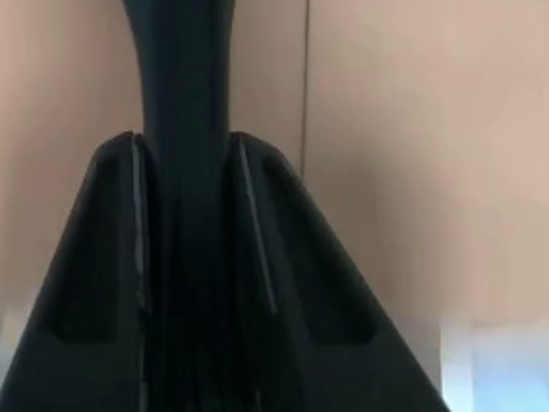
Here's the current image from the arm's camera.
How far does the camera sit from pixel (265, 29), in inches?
Looks like 6.5 inches.
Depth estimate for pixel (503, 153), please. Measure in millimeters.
About 160 millimeters from the camera.
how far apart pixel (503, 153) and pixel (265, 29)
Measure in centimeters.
Best guess: 6.4 centimeters.
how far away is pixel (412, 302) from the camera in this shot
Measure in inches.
I'd say 6.4 inches.
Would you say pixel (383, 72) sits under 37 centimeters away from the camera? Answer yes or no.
Yes.
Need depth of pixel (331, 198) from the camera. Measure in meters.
Roughly 0.160 meters from the viewpoint.
